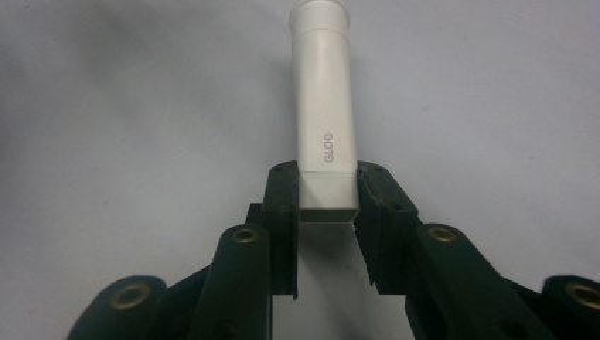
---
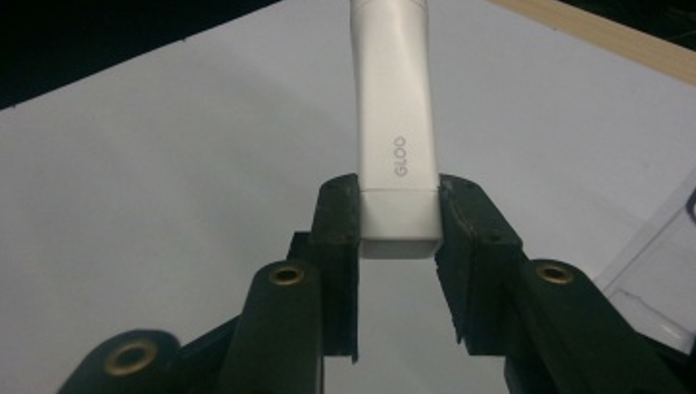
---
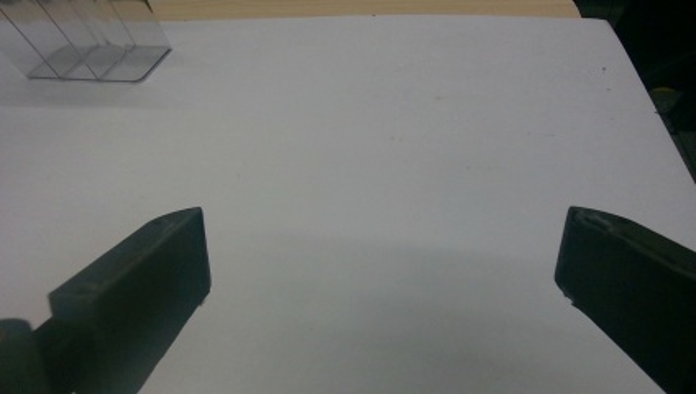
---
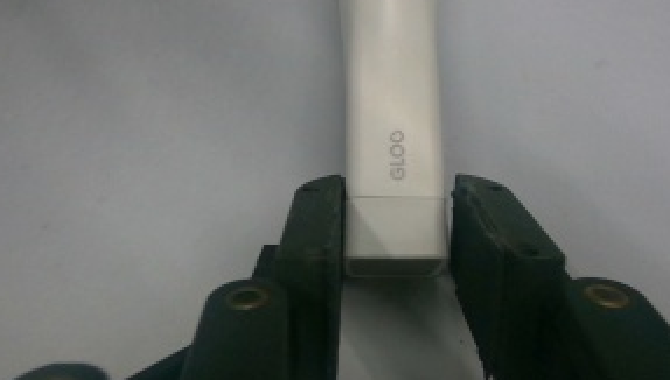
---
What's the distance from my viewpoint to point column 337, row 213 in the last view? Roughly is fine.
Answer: ~3 inches
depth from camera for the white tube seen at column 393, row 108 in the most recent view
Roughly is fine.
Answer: ~3 inches
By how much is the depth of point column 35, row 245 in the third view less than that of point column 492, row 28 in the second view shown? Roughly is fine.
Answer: 6 inches
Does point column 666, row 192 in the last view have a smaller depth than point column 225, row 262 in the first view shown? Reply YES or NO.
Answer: NO
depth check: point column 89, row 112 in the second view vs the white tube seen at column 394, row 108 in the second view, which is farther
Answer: point column 89, row 112 in the second view
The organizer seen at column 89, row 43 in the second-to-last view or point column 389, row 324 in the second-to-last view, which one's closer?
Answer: point column 389, row 324 in the second-to-last view
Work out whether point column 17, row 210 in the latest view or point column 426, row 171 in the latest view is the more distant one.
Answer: point column 17, row 210 in the latest view
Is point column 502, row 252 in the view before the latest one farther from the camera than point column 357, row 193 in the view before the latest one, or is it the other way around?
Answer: point column 357, row 193 in the view before the latest one
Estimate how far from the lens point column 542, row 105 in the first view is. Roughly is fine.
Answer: ~5 inches
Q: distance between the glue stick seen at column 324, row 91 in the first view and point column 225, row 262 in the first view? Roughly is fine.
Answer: ~2 inches
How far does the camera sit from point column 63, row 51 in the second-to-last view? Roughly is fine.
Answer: ~13 inches
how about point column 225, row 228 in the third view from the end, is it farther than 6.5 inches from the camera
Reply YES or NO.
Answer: YES
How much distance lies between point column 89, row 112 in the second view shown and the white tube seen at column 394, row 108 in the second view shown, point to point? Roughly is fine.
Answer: ~11 inches
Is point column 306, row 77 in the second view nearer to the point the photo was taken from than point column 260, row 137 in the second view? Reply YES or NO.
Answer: NO
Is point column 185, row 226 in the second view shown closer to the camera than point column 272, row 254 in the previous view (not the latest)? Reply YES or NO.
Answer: NO
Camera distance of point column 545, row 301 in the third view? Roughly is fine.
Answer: ~6 inches
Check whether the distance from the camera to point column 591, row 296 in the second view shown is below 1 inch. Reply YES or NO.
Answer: NO
